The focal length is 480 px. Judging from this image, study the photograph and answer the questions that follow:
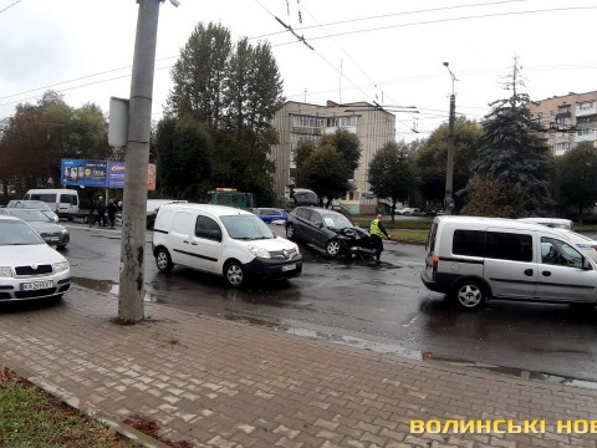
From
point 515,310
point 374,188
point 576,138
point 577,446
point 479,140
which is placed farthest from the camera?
point 576,138

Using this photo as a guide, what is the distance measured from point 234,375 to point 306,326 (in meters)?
2.97

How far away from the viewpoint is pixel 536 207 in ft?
105

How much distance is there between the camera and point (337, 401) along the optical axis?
4.54m

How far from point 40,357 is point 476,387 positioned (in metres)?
4.86

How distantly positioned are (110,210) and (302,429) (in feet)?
90.7

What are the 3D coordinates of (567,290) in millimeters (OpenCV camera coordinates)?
(5002, 1238, 9201)

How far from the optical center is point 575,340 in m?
7.78

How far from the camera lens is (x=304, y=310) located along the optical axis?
912 cm

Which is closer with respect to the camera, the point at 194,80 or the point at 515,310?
the point at 515,310

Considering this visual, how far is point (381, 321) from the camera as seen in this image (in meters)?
8.49

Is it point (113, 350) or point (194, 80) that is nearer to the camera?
point (113, 350)

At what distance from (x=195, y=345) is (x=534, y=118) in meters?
33.5

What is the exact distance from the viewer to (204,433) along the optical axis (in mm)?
3789

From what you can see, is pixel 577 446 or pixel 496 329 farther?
pixel 496 329

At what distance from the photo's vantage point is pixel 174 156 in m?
40.8

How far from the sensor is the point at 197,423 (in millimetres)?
3947

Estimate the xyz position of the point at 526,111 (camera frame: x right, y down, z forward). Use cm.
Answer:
(1530, -757, 3309)

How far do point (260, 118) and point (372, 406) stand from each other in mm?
47952

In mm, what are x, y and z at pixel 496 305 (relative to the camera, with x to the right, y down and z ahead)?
(4087, 1682, 10145)

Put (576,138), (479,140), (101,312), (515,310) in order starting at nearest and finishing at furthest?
(101,312) < (515,310) < (479,140) < (576,138)

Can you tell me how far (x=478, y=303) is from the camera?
9.48 m

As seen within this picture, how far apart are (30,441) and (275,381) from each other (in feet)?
7.56
